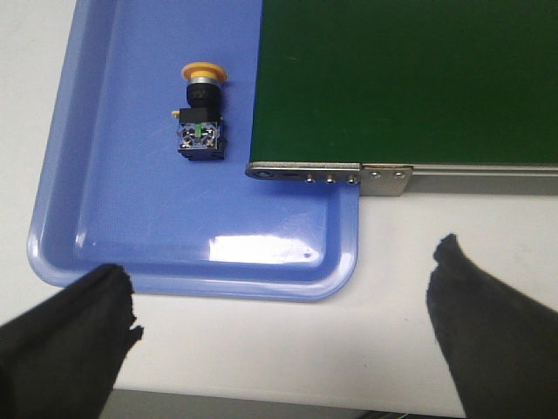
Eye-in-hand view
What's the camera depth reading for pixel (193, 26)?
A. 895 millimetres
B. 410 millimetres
B. 410 millimetres
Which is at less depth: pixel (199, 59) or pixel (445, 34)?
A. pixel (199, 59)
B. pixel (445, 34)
B. pixel (445, 34)
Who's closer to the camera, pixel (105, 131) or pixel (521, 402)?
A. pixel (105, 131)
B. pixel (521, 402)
B. pixel (521, 402)
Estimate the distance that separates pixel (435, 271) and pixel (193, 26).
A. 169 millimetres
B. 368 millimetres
B. 368 millimetres
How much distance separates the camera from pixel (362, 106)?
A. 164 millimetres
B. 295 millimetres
B. 295 millimetres
